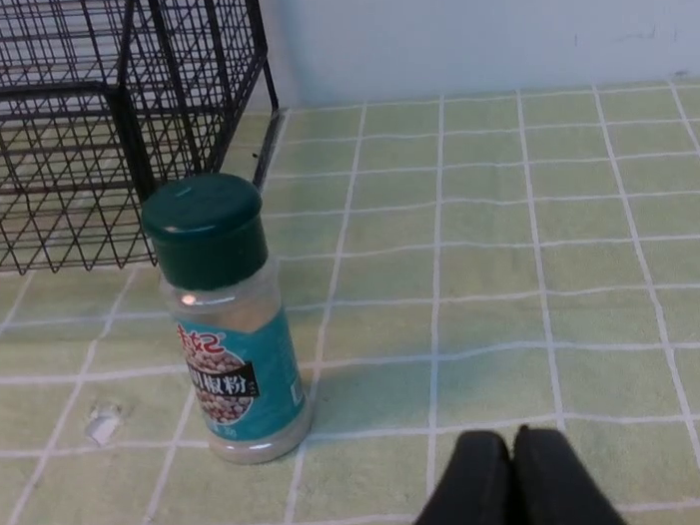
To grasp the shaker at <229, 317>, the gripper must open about 1.4 in.
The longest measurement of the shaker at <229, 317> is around 4.2 in.
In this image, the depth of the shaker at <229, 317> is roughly 11.6 in.
